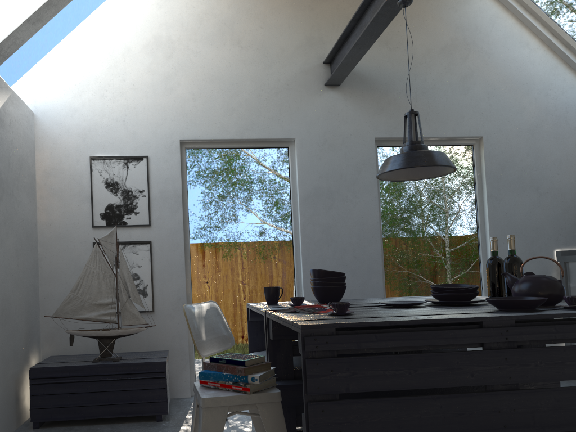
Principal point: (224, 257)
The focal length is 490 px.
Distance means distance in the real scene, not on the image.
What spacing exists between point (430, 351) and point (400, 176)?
123cm

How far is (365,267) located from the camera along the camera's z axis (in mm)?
4186

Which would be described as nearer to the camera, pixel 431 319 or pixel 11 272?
pixel 431 319

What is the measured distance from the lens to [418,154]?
2626mm

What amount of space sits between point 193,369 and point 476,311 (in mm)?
2498

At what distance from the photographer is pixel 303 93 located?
4.20m

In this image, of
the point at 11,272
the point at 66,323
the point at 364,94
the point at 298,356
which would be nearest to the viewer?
the point at 298,356

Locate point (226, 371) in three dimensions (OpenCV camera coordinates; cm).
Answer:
(-1, 48, 208)

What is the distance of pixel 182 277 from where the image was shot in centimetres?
405

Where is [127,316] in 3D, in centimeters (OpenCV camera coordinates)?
(-72, 42, 355)

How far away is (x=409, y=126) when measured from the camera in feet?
9.08

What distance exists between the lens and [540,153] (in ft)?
14.3

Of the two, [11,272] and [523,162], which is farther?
[523,162]

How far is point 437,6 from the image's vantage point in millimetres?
4337

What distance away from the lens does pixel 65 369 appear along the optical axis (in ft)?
10.9

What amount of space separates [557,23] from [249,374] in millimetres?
4401

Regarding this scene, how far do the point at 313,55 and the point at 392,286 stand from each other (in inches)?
82.7

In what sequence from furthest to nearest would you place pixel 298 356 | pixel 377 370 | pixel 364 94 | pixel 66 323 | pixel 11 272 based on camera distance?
pixel 364 94
pixel 66 323
pixel 11 272
pixel 298 356
pixel 377 370

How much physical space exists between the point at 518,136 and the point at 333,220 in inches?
73.0

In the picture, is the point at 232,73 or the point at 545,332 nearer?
the point at 545,332

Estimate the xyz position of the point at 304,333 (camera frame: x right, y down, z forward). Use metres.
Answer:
(0.27, 0.27, 1.77)

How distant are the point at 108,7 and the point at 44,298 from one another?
2465 mm

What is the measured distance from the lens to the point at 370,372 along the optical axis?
5.83 feet
